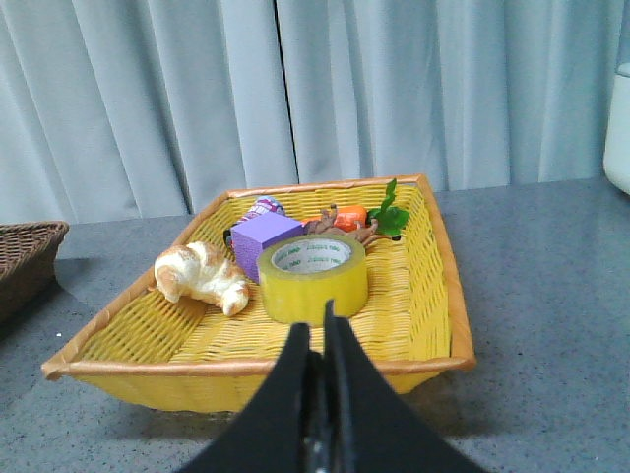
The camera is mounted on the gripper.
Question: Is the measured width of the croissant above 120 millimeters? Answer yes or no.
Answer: no

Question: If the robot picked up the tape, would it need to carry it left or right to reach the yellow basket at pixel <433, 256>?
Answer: right

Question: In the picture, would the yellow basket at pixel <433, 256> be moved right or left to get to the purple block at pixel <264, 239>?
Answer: left

